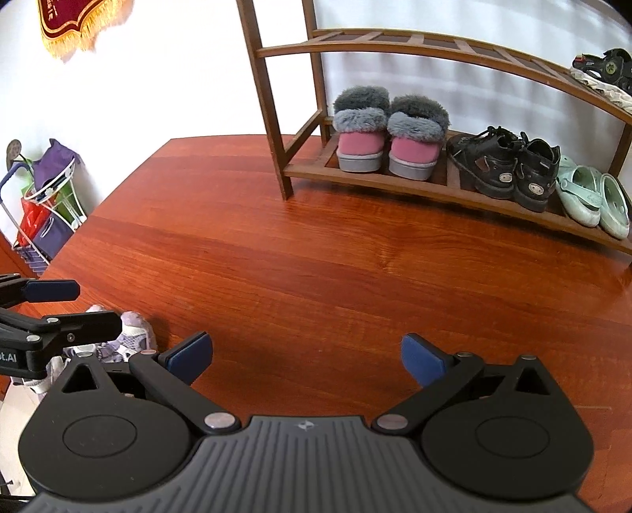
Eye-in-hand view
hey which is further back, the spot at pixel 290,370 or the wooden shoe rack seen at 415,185 the wooden shoe rack seen at 415,185
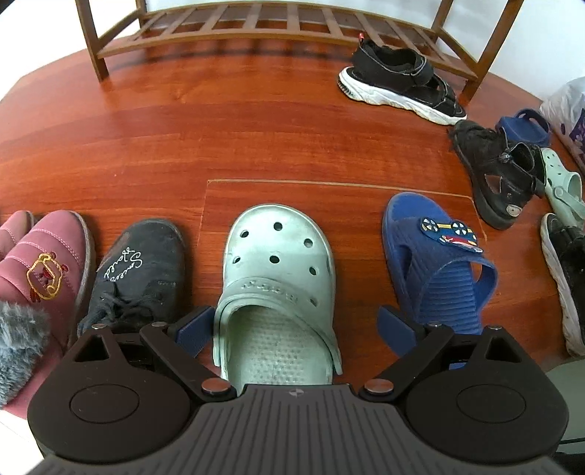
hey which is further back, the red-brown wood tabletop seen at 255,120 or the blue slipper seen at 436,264 the red-brown wood tabletop
